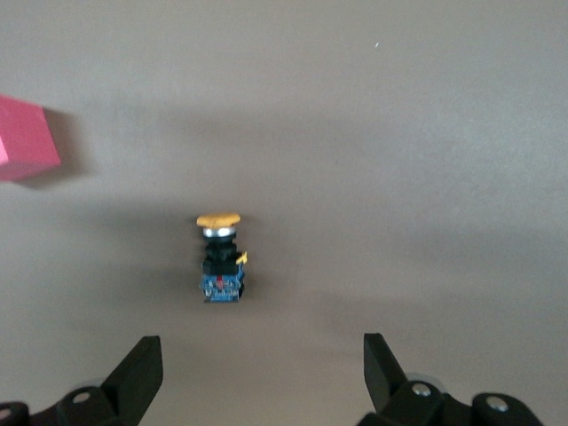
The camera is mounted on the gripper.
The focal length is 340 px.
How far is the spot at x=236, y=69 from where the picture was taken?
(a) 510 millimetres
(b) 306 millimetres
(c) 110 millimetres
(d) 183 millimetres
b
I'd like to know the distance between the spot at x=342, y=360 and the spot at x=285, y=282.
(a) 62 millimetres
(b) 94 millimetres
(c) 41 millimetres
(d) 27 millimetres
b
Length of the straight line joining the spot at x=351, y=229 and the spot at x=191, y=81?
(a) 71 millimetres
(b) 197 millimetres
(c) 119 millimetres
b
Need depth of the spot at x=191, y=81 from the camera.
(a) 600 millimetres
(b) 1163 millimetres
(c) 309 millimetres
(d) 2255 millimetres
c
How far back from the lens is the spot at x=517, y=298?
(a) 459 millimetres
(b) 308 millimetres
b
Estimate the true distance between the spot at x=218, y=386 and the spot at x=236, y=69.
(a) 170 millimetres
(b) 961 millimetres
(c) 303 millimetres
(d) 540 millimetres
c
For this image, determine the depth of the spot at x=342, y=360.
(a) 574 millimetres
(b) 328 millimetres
b
